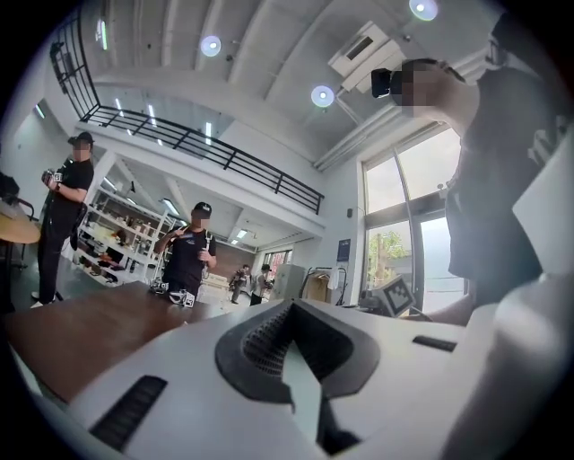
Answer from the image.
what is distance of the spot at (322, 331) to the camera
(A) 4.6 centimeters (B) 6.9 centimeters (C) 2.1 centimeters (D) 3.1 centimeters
B

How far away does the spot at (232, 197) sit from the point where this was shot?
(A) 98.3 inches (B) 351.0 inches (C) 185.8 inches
A

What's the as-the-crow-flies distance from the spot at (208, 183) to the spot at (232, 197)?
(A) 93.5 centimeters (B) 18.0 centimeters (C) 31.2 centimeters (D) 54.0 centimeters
D

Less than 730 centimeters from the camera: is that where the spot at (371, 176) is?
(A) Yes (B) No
A

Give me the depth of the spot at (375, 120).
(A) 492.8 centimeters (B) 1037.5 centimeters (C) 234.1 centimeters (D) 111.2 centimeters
C

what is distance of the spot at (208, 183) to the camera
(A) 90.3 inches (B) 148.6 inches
A

